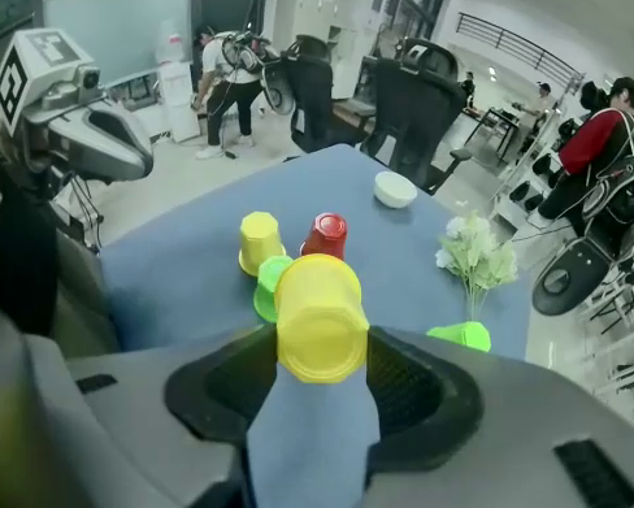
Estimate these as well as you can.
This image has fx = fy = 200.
Prompt: please estimate depth for pixel (156, 326)
(Unit: millimetres) Answer in JSON.
Response: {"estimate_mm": 226}

Prompt: Kindly provide the distance between pixel (156, 326) and pixel (264, 389). (Unit: millimetres) Answer in JSON.
Response: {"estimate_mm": 245}

Prompt: How far does pixel (367, 66) lie from the point of view of this shot (millimetres)? Answer in JSON.
Response: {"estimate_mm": 2639}

Prompt: Can you tell how far pixel (196, 276) is from the camera (millimetres)? Answer in JSON.
Response: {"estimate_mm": 277}

